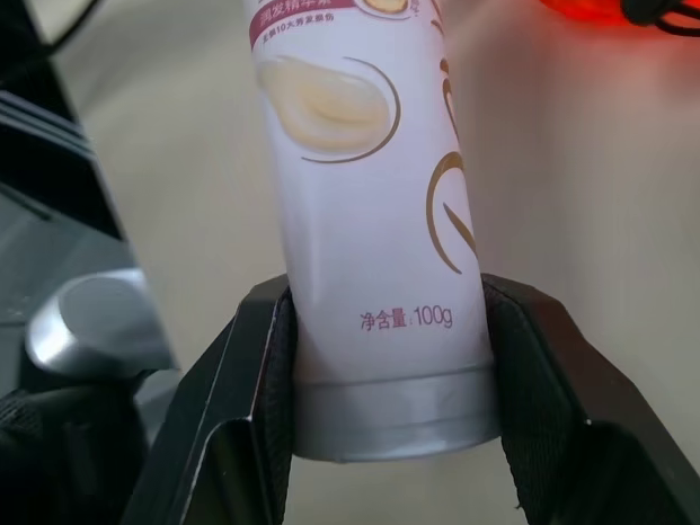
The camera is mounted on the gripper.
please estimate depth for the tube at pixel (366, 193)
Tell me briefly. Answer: Maybe 78 mm.
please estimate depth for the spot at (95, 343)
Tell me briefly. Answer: Maybe 326 mm.
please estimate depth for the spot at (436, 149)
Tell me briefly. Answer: Maybe 83 mm.
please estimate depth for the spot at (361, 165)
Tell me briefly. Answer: Maybe 80 mm.
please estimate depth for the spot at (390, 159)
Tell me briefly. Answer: Maybe 80 mm.
